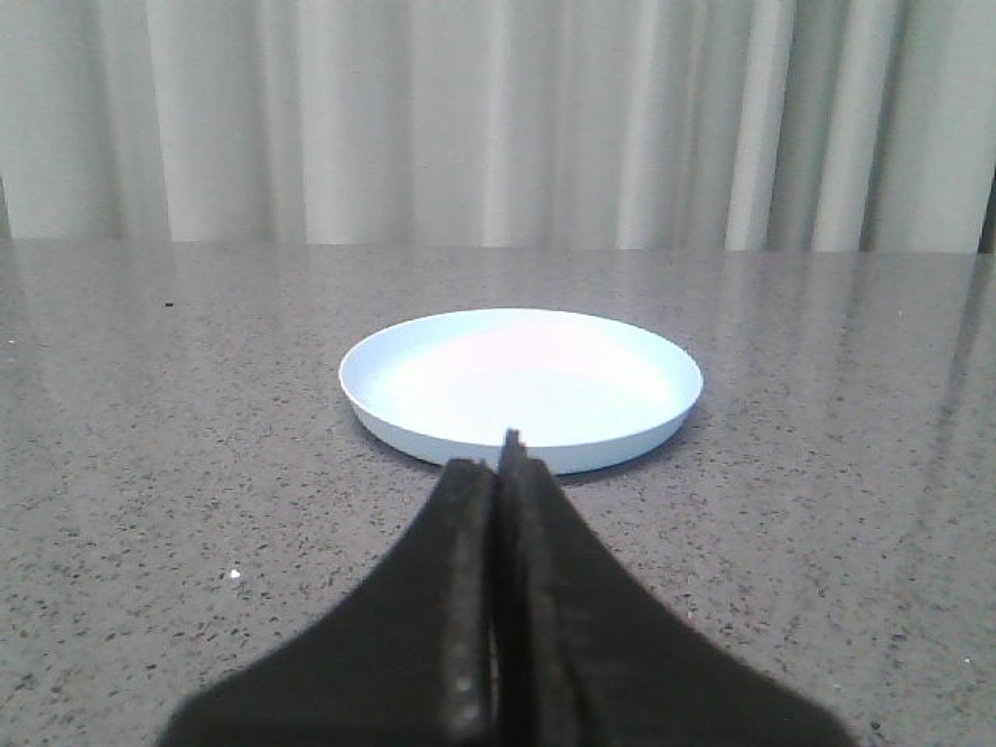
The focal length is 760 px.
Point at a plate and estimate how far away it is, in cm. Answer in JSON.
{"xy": [593, 389], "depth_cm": 41.8}
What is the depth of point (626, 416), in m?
0.384
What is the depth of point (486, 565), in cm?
8.9
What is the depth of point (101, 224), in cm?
76.3
